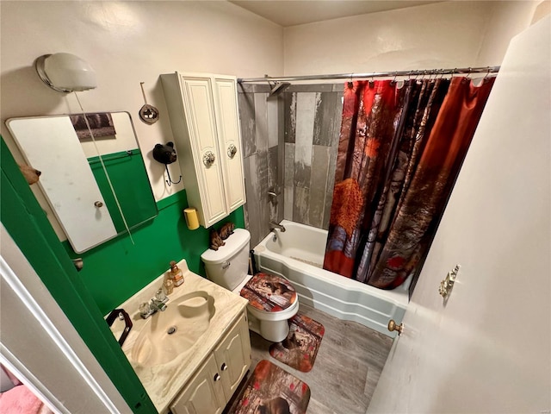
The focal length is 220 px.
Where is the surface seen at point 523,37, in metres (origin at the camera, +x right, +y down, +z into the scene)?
(0.52, -0.35, 0.45)

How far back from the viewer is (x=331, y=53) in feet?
6.33

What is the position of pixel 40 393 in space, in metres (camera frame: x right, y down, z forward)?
(-0.38, 0.30, 0.35)

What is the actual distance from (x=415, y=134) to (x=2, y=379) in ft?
7.05

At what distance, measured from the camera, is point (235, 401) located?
140 centimetres

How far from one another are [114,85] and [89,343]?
0.99 meters

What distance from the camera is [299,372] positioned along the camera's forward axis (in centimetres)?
153

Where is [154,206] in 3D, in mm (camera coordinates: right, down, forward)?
(-653, -2, 1167)

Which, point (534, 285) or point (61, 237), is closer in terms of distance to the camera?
point (534, 285)

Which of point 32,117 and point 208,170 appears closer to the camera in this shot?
point 32,117

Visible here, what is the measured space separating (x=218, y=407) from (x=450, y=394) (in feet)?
4.08

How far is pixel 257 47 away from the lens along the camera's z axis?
1704 millimetres

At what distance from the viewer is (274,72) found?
2.02 meters

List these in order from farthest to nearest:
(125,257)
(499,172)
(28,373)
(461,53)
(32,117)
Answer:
1. (461,53)
2. (125,257)
3. (32,117)
4. (499,172)
5. (28,373)

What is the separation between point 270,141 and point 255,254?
1.07 meters

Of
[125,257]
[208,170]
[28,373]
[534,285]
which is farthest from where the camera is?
[208,170]

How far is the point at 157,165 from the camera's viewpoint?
1148 millimetres

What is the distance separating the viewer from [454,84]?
3.77 feet

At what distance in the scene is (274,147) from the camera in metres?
2.10

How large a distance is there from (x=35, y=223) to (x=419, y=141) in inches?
65.2

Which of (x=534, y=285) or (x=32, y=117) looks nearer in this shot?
(x=534, y=285)

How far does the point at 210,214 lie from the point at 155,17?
100 centimetres

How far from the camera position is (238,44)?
1.49 metres
